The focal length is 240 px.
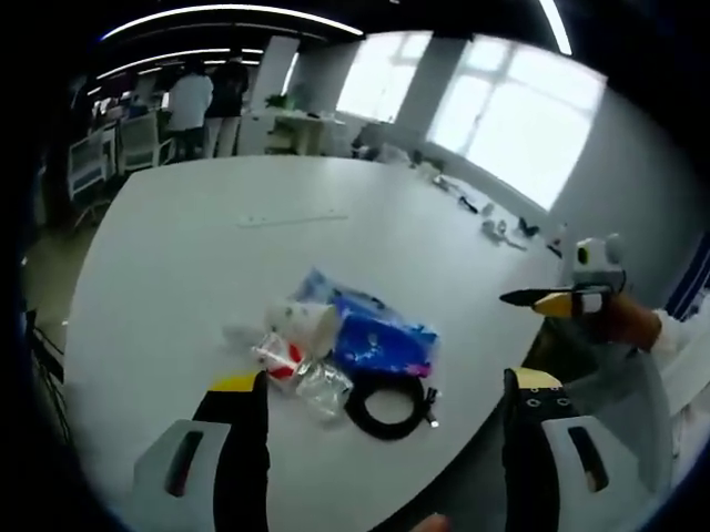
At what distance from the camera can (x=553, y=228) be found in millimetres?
1844

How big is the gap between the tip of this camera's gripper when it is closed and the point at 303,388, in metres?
0.157

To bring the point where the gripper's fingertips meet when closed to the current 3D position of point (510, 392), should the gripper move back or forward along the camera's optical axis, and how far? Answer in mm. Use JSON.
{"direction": "back", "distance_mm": 43}

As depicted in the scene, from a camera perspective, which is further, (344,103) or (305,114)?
(344,103)

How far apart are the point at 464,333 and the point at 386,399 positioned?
22.5 centimetres

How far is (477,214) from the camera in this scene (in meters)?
1.175

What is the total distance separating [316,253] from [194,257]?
0.256 m

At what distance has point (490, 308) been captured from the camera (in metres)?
0.530

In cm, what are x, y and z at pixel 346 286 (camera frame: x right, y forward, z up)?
(-5.7, 41.8, -2.2)

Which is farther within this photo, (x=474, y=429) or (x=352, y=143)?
(x=352, y=143)

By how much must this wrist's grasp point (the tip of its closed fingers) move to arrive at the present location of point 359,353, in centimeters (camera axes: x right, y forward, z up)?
(-2.1, 16.5, -5.0)

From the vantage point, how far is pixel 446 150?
7.922ft

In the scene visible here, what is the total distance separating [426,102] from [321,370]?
323.0 cm

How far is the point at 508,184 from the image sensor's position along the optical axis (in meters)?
2.072

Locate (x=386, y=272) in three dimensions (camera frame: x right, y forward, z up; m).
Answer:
(0.017, 0.504, 0.005)

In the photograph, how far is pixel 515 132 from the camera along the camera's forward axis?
182.1 centimetres

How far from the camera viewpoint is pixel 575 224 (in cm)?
166.5

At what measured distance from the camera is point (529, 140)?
1747mm

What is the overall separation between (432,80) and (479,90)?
2.292 ft

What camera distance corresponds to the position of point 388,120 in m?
2.879

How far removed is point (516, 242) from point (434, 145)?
6.564 ft

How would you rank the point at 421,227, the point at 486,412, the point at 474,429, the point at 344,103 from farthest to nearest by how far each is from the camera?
the point at 344,103 > the point at 421,227 > the point at 486,412 > the point at 474,429

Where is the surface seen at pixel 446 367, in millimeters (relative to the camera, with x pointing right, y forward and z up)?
(112, 357, -154)

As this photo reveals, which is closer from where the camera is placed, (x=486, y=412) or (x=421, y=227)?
(x=486, y=412)

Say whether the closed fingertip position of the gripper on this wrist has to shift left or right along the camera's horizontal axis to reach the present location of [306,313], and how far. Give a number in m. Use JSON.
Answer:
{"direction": "left", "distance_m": 0.083}

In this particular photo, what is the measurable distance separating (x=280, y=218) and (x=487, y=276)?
0.597 metres

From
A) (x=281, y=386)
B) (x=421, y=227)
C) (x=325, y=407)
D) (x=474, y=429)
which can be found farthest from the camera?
(x=421, y=227)
